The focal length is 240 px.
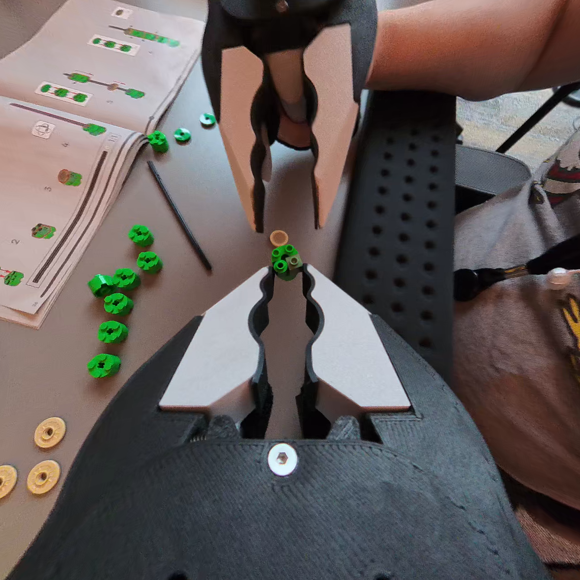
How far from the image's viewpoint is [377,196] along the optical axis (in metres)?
0.220

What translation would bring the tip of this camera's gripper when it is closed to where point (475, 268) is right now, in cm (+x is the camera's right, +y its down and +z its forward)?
(18.0, -0.7, 8.3)

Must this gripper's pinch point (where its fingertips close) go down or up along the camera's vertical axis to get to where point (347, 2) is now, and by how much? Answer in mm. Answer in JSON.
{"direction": "up", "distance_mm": 135}

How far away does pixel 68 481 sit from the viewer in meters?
0.051

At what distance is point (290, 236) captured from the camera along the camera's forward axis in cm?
22.4

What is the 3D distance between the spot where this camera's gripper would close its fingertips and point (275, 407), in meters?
0.105

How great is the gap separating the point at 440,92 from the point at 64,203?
1.307 ft

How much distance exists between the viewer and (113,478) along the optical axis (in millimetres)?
51

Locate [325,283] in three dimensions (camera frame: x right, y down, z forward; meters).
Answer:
(0.017, -0.003, 0.114)

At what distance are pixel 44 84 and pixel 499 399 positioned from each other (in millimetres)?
530

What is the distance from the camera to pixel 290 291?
20.8 cm

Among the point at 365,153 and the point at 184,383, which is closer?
the point at 184,383

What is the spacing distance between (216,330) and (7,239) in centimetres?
24.0

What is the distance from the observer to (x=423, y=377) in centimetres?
7.1

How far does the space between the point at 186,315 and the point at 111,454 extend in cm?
14.7

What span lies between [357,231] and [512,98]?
6.726 ft

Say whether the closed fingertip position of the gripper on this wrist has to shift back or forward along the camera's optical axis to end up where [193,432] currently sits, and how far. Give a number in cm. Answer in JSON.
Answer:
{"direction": "back", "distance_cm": 9.3}

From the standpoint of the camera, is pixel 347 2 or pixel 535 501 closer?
pixel 347 2

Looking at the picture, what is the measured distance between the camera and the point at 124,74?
0.266 metres

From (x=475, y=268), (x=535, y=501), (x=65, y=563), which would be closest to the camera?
(x=65, y=563)

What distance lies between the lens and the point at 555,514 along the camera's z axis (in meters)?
0.437

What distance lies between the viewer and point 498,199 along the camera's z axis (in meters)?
0.277

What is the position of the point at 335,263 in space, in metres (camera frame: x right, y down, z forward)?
(0.041, -0.024, 0.220)

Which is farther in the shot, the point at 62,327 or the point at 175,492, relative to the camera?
the point at 62,327

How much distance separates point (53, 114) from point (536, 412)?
49.2 cm

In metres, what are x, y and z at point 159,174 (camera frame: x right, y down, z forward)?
(-0.124, -0.110, 0.232)

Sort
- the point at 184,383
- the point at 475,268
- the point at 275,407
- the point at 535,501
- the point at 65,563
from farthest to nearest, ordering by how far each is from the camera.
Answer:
the point at 535,501 → the point at 475,268 → the point at 275,407 → the point at 184,383 → the point at 65,563
